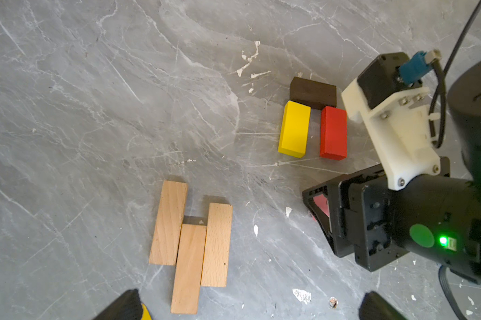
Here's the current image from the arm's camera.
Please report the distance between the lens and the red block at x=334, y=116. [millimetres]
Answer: I'd estimate 290mm.
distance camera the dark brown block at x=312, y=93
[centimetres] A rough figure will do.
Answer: The camera is 29cm from the dark brown block at x=312, y=93.
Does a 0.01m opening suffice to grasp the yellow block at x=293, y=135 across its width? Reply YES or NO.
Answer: NO
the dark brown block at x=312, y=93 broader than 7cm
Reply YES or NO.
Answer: NO
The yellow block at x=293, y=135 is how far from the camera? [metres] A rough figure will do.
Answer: I'd estimate 0.27m.
